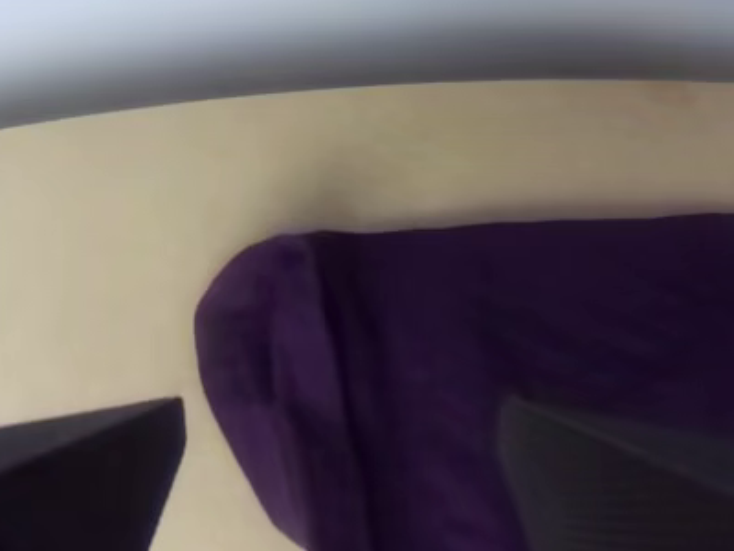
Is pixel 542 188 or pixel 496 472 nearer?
pixel 496 472

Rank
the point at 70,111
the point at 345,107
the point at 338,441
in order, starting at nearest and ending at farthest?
the point at 338,441
the point at 345,107
the point at 70,111

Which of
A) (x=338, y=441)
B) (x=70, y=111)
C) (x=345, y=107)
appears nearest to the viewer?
(x=338, y=441)

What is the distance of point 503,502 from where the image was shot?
22.9 cm

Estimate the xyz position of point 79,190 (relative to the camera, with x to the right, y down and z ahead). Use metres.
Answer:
(-0.127, -0.037, 0.259)

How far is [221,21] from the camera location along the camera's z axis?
14.46 inches

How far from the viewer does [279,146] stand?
0.288 m

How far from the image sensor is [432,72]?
45.7cm

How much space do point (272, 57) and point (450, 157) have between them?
0.172 m

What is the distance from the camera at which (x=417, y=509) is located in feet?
0.733

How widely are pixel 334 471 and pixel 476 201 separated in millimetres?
144

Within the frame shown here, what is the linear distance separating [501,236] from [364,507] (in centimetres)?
13.7

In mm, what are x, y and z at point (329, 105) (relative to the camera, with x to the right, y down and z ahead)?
(-18, -84, 305)

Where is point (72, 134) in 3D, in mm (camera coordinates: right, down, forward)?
(-139, -66, 272)

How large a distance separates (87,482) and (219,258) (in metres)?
0.189

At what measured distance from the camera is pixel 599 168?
0.320 m

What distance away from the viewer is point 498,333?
0.262 meters

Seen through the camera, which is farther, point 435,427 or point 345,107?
point 345,107

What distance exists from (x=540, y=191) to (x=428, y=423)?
0.134 meters

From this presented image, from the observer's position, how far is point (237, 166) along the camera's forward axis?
279 mm

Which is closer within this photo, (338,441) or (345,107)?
(338,441)

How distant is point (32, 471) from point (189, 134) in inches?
9.54

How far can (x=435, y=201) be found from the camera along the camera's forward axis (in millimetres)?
291
